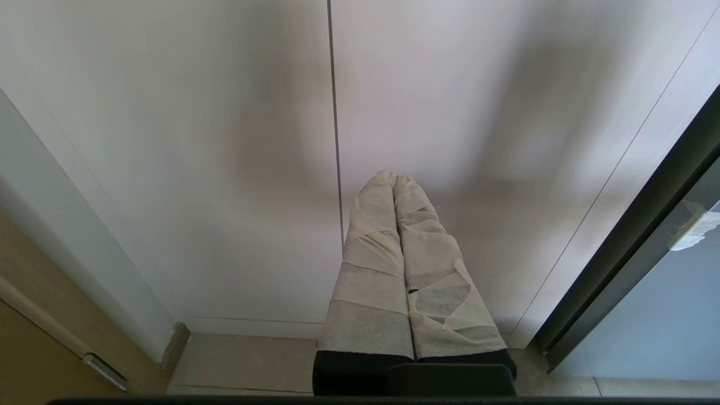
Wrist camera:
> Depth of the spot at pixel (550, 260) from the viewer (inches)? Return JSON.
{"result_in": 30.9}
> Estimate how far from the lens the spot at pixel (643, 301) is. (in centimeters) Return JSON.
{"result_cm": 72.8}
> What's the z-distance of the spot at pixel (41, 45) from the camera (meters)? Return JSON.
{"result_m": 0.499}
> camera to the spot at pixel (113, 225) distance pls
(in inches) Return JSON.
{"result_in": 30.0}
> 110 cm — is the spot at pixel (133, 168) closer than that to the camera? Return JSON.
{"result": true}
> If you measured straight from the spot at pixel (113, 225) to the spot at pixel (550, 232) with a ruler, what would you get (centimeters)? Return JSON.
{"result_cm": 88.0}
